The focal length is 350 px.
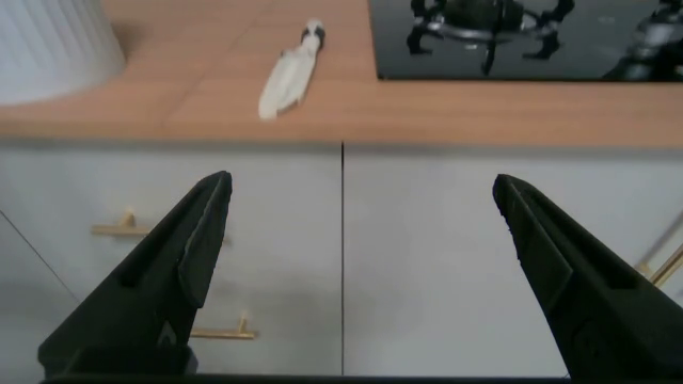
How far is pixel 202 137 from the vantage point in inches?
12.78

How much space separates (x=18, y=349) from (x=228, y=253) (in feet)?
1.962

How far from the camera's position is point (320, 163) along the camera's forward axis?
0.375 metres

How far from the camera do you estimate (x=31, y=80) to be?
333 millimetres

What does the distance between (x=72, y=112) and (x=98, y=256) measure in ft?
0.757

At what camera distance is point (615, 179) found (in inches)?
15.40

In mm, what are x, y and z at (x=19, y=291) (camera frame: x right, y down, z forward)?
(-493, 157, 541)

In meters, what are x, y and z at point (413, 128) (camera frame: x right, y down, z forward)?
(0.067, -0.055, 0.309)

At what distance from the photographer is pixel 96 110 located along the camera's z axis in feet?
1.094

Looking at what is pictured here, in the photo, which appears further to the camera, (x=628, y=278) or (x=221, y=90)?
(x=221, y=90)

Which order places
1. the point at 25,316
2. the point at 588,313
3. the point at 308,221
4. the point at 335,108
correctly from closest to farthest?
the point at 588,313 < the point at 335,108 < the point at 308,221 < the point at 25,316

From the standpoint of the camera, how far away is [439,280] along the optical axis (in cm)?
53.2

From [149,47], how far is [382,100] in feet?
1.038

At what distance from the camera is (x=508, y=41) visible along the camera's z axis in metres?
0.443

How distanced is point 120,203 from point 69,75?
0.144 m

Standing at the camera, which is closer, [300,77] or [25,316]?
[300,77]

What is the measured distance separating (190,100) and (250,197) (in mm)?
124

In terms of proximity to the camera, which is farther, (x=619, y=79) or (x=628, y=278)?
(x=619, y=79)

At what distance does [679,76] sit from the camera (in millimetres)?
370

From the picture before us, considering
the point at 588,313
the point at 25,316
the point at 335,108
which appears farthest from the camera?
the point at 25,316

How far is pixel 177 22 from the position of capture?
518 mm

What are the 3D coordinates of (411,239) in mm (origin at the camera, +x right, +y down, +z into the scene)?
(98, 65, 469)
